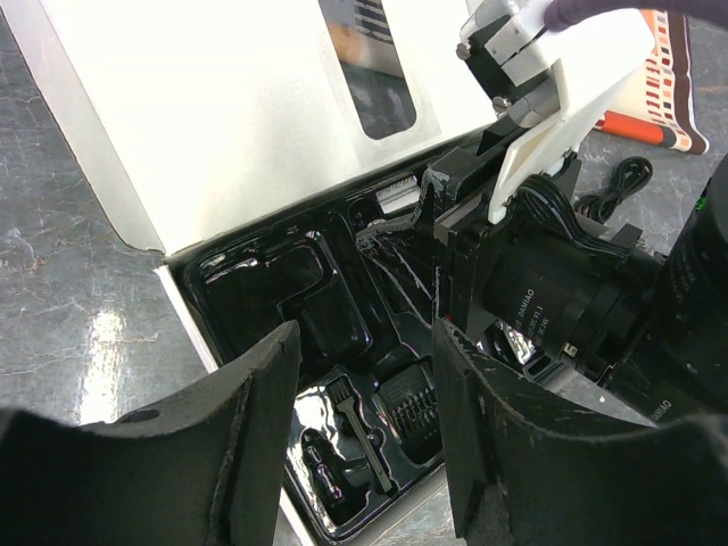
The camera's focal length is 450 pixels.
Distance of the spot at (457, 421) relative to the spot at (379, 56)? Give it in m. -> Approximately 0.33 m
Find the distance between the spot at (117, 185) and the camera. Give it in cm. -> Approximately 21 cm
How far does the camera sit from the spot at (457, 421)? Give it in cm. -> Approximately 11 cm
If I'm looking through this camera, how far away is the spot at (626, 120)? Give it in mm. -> Approximately 478 mm
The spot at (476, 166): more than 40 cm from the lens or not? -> Nope
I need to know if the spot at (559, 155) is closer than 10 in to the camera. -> Yep
